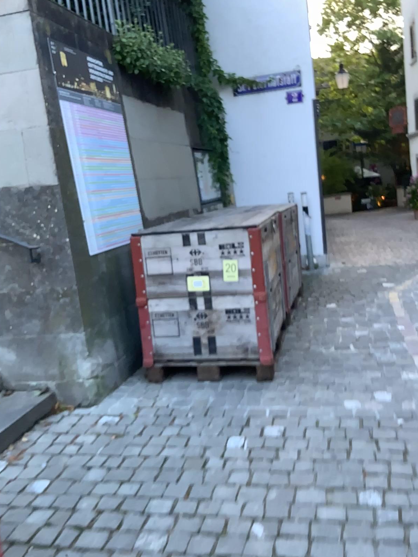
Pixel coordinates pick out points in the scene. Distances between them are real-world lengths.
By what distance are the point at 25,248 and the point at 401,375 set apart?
7.61ft

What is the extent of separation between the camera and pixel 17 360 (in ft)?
11.0

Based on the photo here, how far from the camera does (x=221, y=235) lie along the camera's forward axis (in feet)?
11.0

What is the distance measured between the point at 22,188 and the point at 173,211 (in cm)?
184

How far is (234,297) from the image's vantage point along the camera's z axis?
336 cm

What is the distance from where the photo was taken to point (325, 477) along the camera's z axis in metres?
2.30

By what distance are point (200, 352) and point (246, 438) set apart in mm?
862

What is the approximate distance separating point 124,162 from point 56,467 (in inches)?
86.1

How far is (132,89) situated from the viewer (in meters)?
4.55

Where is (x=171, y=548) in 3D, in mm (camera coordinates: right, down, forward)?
(-129, 929, 1963)

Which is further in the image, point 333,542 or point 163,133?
point 163,133

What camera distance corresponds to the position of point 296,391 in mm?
3216

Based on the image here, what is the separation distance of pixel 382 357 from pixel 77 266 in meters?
2.02

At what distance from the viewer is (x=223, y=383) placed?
3447 mm

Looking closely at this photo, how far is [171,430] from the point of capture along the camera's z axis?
286cm

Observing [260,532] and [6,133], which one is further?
[6,133]

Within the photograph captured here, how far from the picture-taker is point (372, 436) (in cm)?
260

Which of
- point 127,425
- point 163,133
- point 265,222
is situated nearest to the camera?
point 127,425

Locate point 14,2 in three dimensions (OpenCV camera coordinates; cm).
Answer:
(-109, -155, 309)

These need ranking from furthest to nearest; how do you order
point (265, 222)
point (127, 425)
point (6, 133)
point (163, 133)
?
point (163, 133) > point (265, 222) > point (6, 133) > point (127, 425)

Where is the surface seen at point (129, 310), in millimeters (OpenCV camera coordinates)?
(-517, 210, 3654)

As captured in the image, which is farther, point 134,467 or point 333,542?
point 134,467

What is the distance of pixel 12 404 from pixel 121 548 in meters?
1.41
